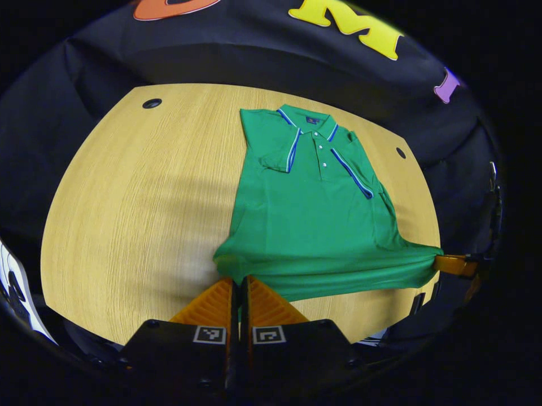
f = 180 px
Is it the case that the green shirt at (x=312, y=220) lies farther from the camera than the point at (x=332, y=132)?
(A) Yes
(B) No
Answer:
(B) No
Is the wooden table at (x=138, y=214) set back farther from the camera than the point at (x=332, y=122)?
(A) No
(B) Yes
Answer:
(A) No
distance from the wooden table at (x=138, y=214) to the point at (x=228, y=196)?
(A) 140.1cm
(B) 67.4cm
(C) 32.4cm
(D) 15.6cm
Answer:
(D) 15.6cm
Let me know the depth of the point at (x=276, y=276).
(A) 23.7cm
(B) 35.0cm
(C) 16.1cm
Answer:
(A) 23.7cm
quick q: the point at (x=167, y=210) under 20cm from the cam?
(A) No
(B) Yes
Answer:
(A) No
